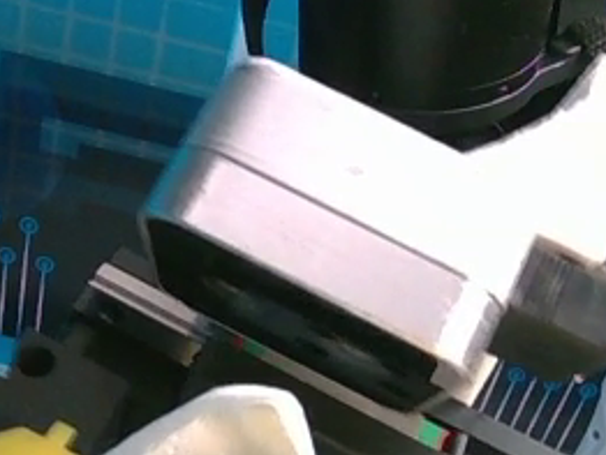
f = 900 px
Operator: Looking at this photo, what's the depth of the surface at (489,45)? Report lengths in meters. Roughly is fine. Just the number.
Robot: 0.18
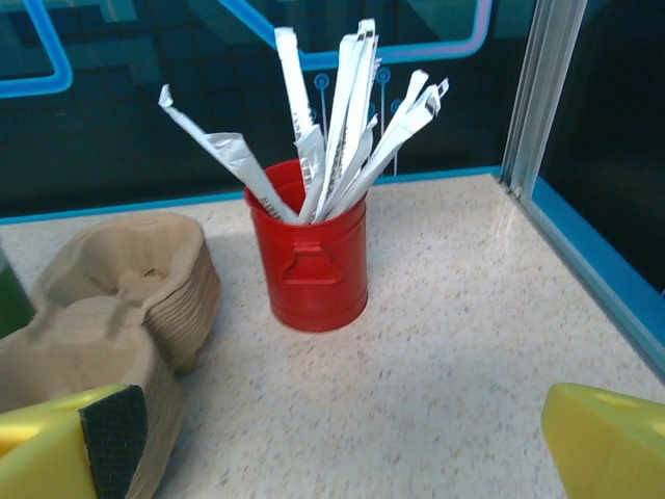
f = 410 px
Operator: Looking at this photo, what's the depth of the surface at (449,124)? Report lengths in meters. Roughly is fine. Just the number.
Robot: 0.53
